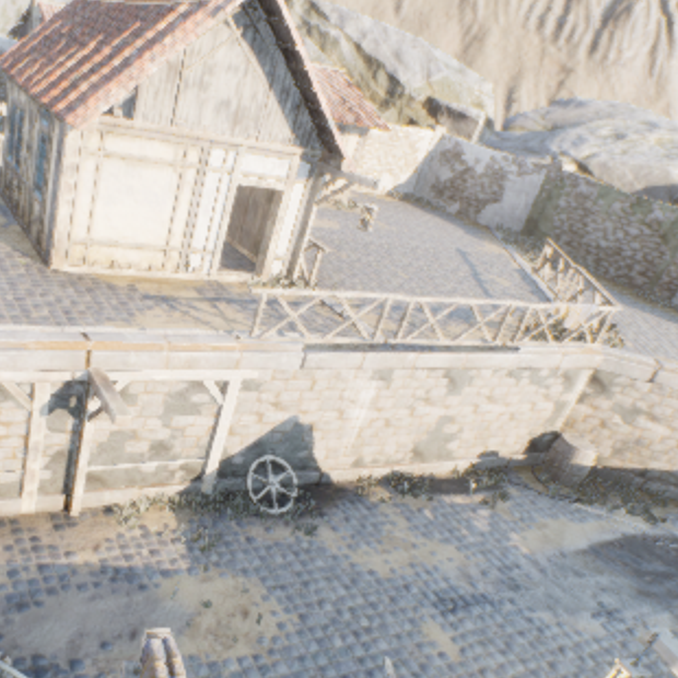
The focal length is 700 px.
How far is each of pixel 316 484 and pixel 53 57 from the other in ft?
36.6

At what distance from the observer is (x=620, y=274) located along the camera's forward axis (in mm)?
28583

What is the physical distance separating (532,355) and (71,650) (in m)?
12.3

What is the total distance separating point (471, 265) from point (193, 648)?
17.4 meters

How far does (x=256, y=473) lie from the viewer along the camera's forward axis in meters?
14.5

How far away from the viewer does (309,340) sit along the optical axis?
45.1 ft

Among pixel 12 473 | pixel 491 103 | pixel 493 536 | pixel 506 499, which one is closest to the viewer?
pixel 12 473

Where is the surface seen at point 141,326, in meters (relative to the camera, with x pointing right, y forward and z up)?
(-3.63, 12.42, 0.21)

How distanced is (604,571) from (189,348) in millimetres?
10357

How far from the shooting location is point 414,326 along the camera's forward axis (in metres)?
17.0

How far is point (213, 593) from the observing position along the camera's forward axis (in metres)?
11.4

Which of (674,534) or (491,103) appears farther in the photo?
(491,103)

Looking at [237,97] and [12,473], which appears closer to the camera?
[12,473]

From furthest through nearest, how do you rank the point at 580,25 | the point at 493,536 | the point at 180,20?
the point at 580,25 > the point at 493,536 > the point at 180,20

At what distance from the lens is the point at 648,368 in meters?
19.3

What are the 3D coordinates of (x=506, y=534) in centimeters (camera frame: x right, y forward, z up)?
(357, 1620, -440)

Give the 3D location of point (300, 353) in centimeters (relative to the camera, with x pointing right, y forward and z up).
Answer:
(-80, 1351, -31)

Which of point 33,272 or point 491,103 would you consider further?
point 491,103

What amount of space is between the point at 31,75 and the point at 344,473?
445 inches

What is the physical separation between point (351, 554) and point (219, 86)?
374 inches

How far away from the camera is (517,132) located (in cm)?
3642

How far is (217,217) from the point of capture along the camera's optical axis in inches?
605

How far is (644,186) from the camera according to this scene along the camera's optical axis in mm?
31529
